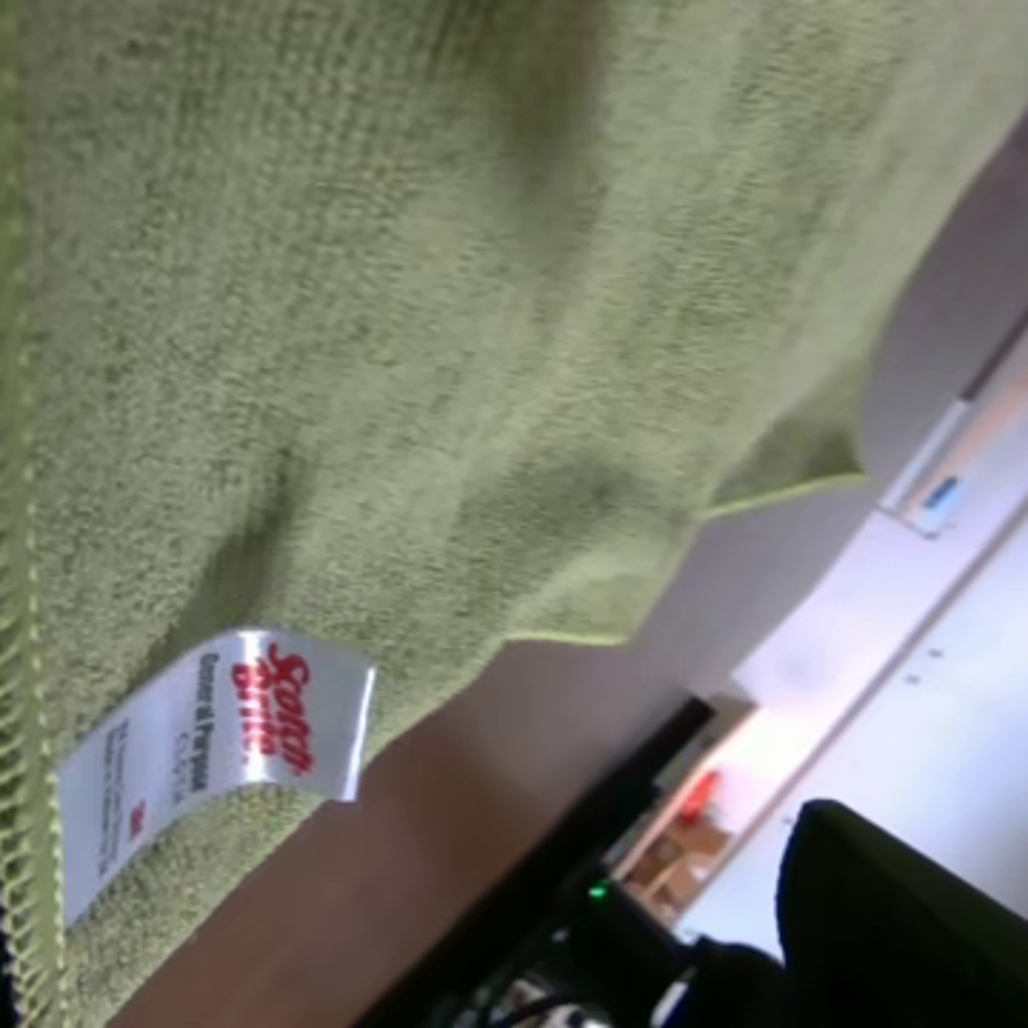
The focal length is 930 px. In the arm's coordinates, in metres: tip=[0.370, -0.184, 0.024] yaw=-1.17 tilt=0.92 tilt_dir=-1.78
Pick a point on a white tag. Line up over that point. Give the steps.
White tag: at (252, 712)
Going straight down, the gripper lands at: (213, 658)
Gap right in the image ~ 0.001 m
Gap up in the image ~ -0.012 m
Image right, in the arm's axes = (cos(yaw), sin(yaw)) = (cos(-1.17), sin(-1.17)) = (0.390, -0.921)
Image up, in the arm's axes = (-sin(yaw), cos(yaw)) = (0.921, 0.390)
Move = gap right * image right + gap up * image up = 0.001 * (0.390, -0.921) + (-0.012) * (0.921, 0.390) = (-0.011, -0.006) m
Goal = tip + move = (0.370, -0.184) + (-0.011, -0.006) = (0.359, -0.190) m
Length of the move = sqrt((-0.011)**2 + (-0.006)**2) = 0.013 m
Lined up already (within 0.02 m)? 0.013 < 0.02, so yes
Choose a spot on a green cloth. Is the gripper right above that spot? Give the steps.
Green cloth: at (424, 272)
Going straight down, the gripper lands at: (213, 658)
Gap right in the image ~ 0.038 m
Gap up in the image ~ 0.033 m
Image right, in the arm's axes = (cos(yaw), sin(yaw)) = (cos(-1.17), sin(-1.17)) = (0.390, -0.921)
Image up, in the arm's axes = (-sin(yaw), cos(yaw)) = (0.921, 0.390)
Move = gap right * image right + gap up * image up = 0.038 * (0.390, -0.921) + 0.033 * (0.921, 0.390) = (0.045, -0.022) m
Goal = tip + move = (0.370, -0.184) + (0.045, -0.022) = (0.415, -0.206) m
Length of the move = sqrt(0.045**2 + (-0.022)**2) = 0.050 m
Lined up (within 0.02 m)? 0.050 >= 0.02, so no
